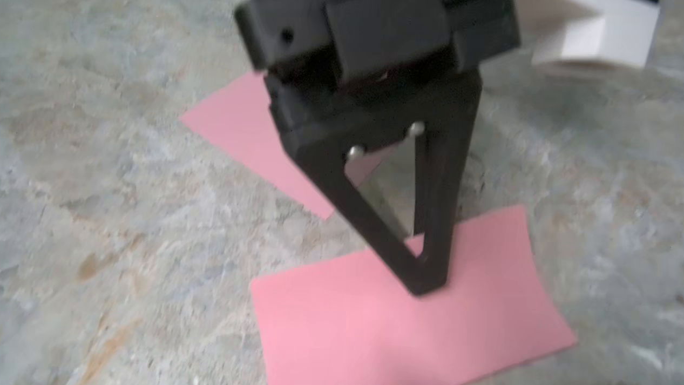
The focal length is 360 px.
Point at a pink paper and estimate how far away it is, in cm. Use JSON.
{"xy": [347, 333], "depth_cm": 14.6}
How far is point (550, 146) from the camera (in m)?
0.206
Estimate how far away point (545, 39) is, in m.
0.141
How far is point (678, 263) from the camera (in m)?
0.165
